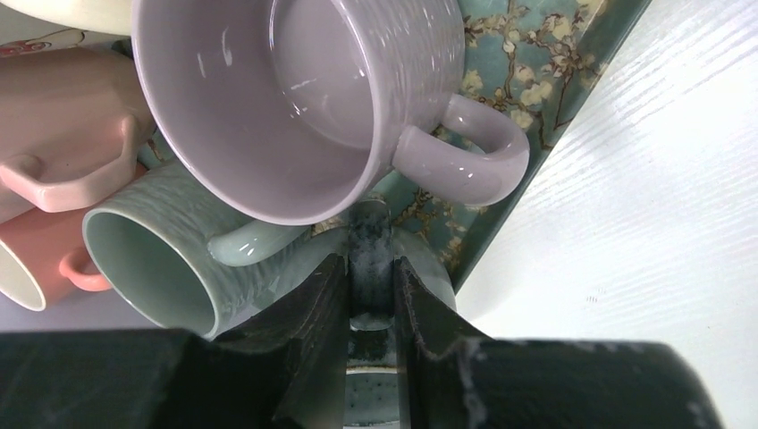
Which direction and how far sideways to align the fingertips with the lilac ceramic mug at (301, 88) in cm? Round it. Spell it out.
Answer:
Left by four centimetres.
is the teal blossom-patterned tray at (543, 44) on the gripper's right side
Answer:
Yes.
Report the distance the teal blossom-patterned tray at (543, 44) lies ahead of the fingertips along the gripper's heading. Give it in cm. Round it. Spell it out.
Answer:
Seven centimetres.
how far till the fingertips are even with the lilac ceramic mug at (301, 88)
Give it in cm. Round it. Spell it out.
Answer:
Ten centimetres.
